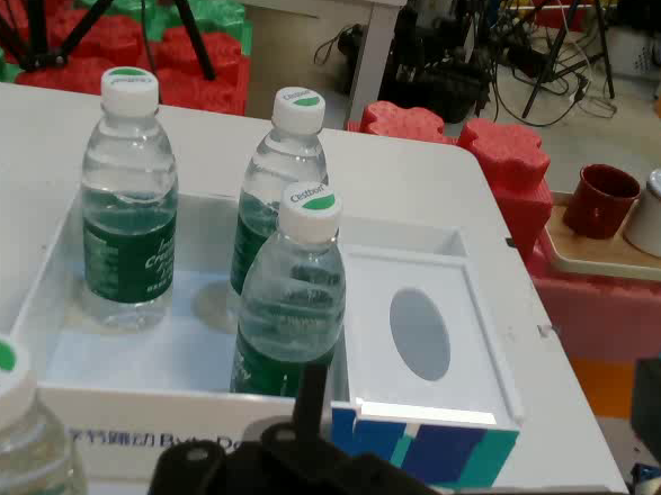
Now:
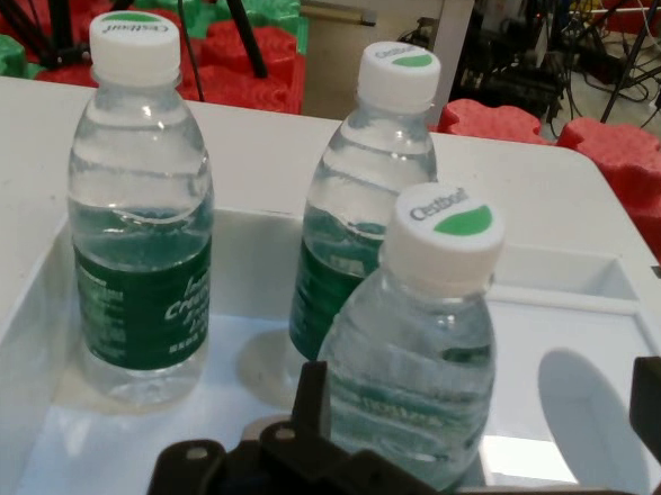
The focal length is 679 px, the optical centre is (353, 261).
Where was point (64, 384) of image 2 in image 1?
[70, 315]
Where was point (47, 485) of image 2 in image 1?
[64, 379]
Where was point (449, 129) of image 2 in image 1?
[368, 127]
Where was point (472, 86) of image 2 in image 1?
[406, 79]
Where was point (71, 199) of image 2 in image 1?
[84, 186]
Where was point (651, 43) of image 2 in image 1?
[571, 40]
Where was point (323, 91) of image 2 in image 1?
[269, 80]
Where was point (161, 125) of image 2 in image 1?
[144, 137]
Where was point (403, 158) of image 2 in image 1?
[303, 159]
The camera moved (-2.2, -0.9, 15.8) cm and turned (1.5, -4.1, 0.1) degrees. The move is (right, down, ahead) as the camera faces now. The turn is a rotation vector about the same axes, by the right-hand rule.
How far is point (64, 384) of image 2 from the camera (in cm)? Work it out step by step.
In image 1: (70, 315)
Lens distortion: small
With the camera's turn undone = (70, 315) rotated by (-1.5, 4.1, -0.1) degrees = (125, 332)
Disparity in x = 125 - 64 = 61 px
Pixels from centre = 125 - 353 = -228 px
Depth = (focal length * move right - pixels from centre * move ahead) / disparity = (679 * (-2.2) - (-228) * 15.8) / 61 = (-1493.8 - (-3602.4)) / 61 = 2108.6 / 61 = 34.6 cm
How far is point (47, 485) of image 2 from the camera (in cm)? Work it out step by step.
In image 1: (64, 379)
Lens distortion: small
With the camera's turn undone = (64, 379) rotated by (-1.5, 4.1, -0.1) degrees = (119, 394)
Disparity in y = 394 - 485 = -91 px
Pixels from centre = 394 - 261 = 133 px
Depth = (focal length * move down - pixels from centre * move ahead) / disparity = (679 * (-0.9) - 133 * 15.8) / (-91) = (-611.1 - 2101.4) / (-91) = -2712.5 / (-91) = 29.8 cm
